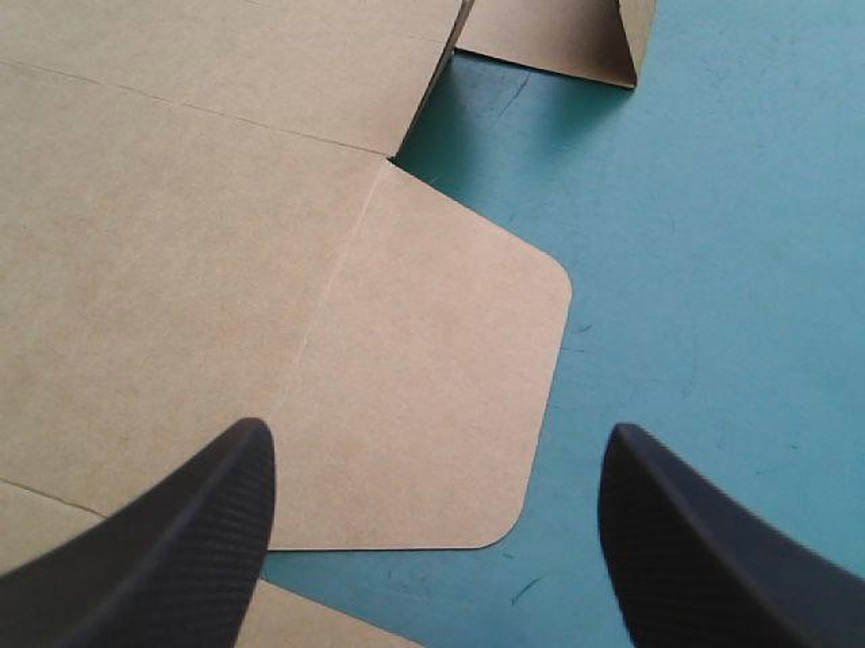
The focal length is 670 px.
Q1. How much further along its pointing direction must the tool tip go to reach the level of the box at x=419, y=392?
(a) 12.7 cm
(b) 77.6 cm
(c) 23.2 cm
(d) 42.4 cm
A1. a

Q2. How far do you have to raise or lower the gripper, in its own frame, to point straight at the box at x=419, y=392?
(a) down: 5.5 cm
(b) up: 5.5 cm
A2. a

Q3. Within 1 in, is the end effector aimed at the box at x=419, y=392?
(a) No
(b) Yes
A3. a

